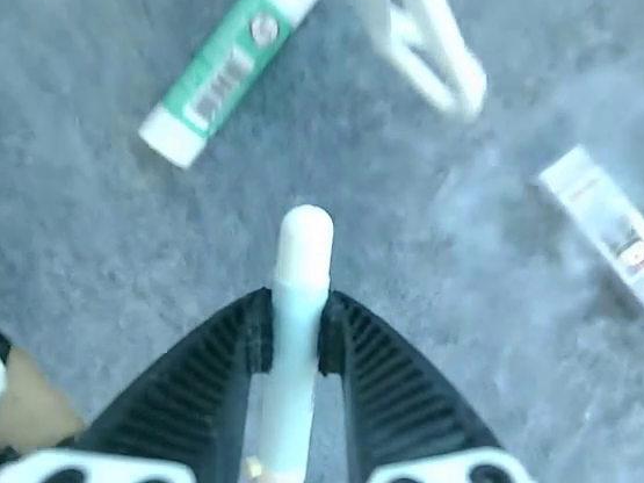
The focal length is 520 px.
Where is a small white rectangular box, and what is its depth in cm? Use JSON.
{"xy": [617, 233], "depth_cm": 16.1}
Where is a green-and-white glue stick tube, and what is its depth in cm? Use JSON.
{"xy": [234, 65], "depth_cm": 17.1}
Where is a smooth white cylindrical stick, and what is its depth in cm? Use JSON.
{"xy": [304, 245], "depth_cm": 11.8}
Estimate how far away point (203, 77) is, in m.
0.17
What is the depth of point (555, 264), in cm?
17.5
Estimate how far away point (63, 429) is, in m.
0.18
